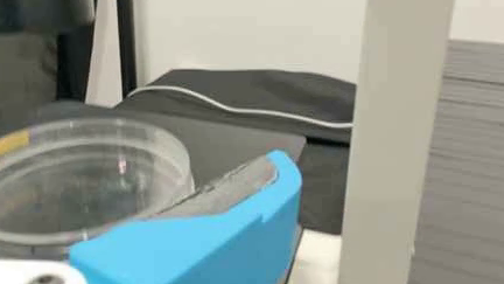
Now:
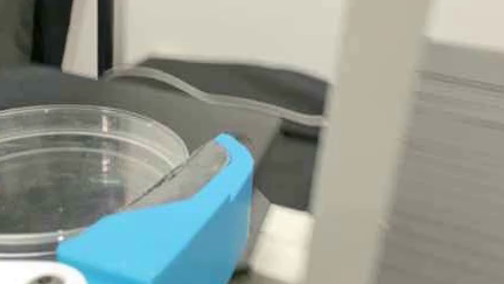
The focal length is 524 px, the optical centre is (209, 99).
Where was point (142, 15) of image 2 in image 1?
[162, 33]
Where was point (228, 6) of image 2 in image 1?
[245, 16]
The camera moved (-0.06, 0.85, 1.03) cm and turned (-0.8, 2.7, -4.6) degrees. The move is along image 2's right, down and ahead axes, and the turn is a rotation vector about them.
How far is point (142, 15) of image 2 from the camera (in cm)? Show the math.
In image 1: (162, 33)
Lens distortion: small
Without the rotation = (162, 33) rotated by (0.8, -2.7, 4.6) degrees = (143, 21)
Shift in y = 21 - 15 = 6 px, too small to triangulate
Depth ≈ 101.4 cm
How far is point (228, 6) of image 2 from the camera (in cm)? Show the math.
In image 1: (245, 16)
Lens distortion: small
Without the rotation = (245, 16) rotated by (0.8, -2.7, 4.6) degrees = (227, 11)
Shift in y = 11 - 6 = 5 px, too small to triangulate
Depth ≈ 95.1 cm
